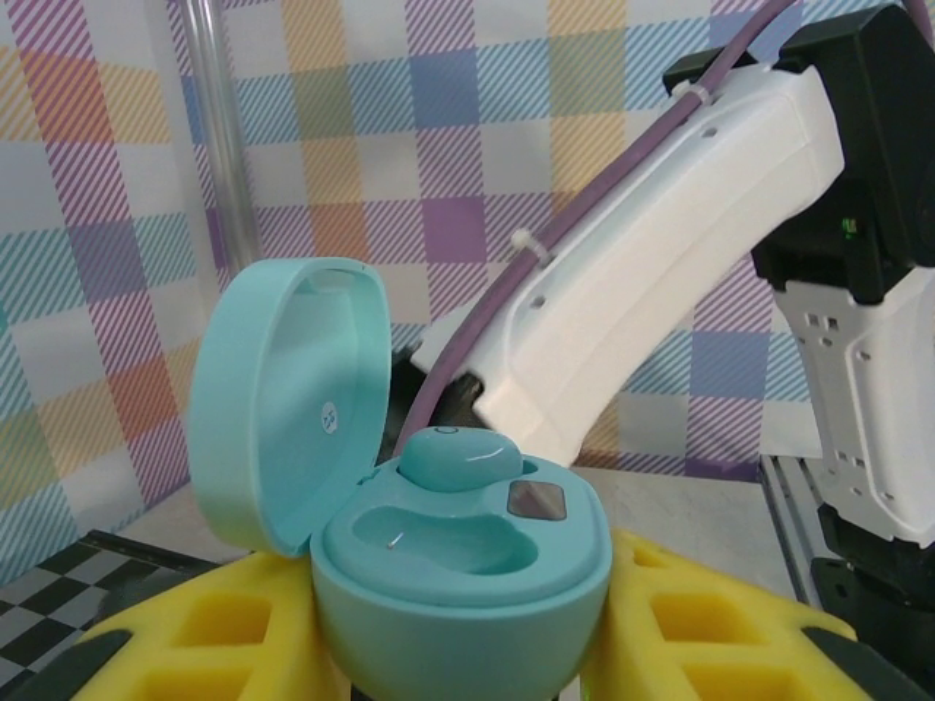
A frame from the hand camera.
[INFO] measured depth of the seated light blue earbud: 8.3 cm
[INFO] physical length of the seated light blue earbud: 1.9 cm
